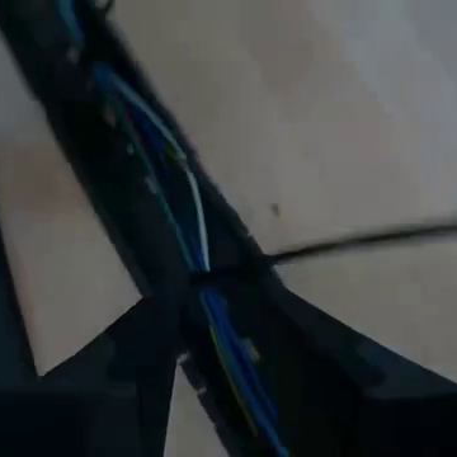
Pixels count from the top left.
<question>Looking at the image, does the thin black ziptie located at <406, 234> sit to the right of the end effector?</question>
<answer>Yep.</answer>
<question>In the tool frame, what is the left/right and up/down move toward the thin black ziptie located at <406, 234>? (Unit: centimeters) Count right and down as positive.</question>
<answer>[10.6, 2.1]</answer>
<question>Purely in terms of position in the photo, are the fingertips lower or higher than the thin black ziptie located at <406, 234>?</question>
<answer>Lower.</answer>
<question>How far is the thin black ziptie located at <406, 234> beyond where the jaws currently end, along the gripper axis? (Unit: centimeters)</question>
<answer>10.3</answer>
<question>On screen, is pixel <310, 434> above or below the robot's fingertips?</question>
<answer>Below.</answer>
